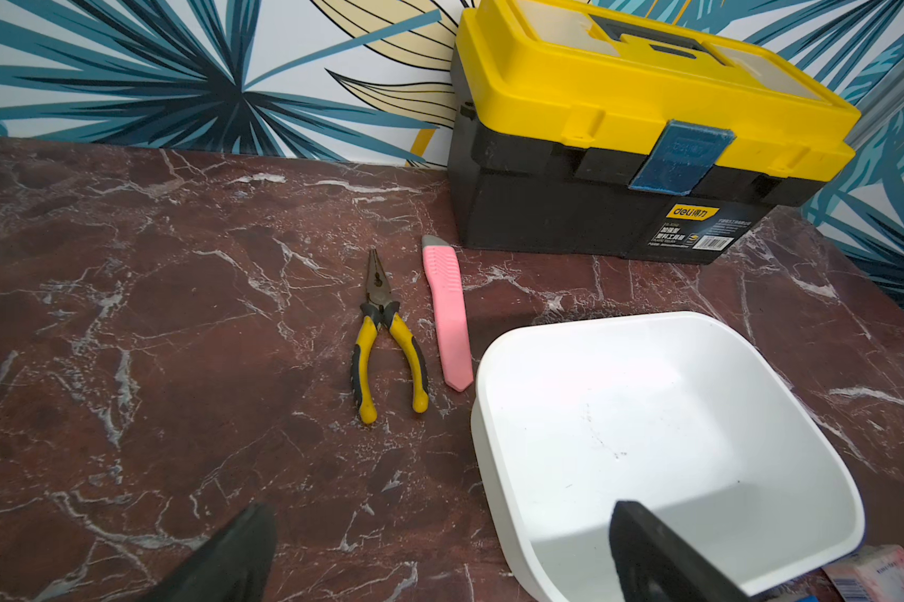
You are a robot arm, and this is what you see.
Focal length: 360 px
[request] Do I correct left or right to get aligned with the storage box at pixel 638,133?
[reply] right
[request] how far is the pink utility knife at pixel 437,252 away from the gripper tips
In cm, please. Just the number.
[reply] 28.0
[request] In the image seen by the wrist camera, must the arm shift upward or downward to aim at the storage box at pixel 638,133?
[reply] up
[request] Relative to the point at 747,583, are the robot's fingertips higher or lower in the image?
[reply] higher
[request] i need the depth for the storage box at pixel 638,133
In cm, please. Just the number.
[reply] 28.0
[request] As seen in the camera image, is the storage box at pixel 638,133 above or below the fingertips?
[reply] above
